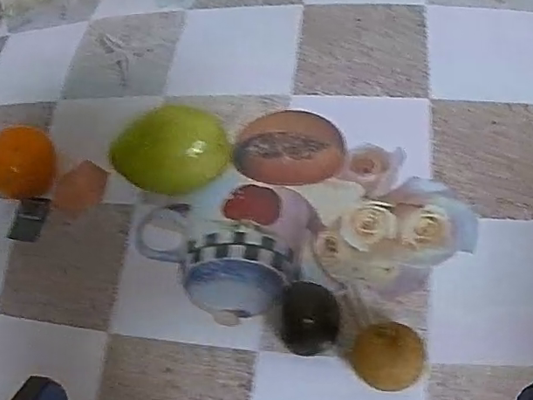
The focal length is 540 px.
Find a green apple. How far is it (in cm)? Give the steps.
Pixel: (172, 148)
Edge pixels: (122, 176), (222, 126)
Span in pixels = sqrt((222 - 122)^2 + (176 - 126)^2) = 112 px
True span: about 4.9 cm
Distance from the camera = focal length * true span / span in pixels = 540 * 4.9 / 112 = 23.6 cm
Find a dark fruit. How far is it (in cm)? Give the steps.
Pixel: (311, 319)
Edge pixels: (306, 355), (314, 283)
Span in pixels = sqrt((314 - 306)^2 + (355 - 283)^2) = 72 px
True span: about 2.7 cm
Distance from the camera = focal length * true span / span in pixels = 540 * 2.7 / 72 = 20.2 cm
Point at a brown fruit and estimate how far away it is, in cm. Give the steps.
Pixel: (390, 354)
Edge pixels: (355, 336), (422, 376)
Span in pixels = sqrt((422 - 355)^2 + (376 - 336)^2) = 78 px
True span: about 2.8 cm
Distance from the camera = focal length * true span / span in pixels = 540 * 2.8 / 78 = 19.4 cm
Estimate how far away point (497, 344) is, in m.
0.197
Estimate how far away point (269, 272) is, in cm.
22.5
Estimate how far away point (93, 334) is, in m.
0.225
